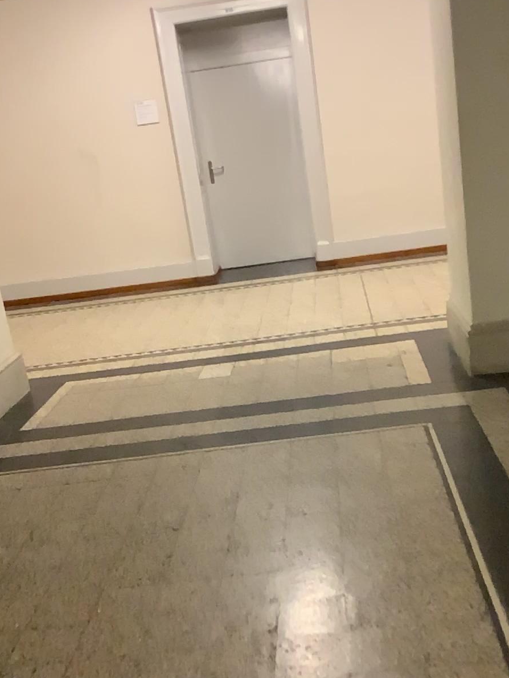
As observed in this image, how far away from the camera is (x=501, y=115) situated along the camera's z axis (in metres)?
4.41

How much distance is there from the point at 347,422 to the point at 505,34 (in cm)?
198

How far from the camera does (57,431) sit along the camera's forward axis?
15.5 ft

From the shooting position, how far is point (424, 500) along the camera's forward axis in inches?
129

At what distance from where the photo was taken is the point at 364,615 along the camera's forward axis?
2.58m

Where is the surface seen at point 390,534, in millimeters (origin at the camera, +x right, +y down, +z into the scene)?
(466, 670, 3063)

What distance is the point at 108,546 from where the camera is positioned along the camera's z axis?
330 cm

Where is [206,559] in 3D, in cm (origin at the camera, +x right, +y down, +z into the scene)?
(-16, 76, 309)

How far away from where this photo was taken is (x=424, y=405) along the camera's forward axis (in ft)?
14.0

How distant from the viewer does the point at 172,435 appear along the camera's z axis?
4420 millimetres

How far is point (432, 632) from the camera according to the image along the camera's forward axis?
2443 mm

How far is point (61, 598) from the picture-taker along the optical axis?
296cm

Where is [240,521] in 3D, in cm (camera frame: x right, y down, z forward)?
(-5, 68, 336)
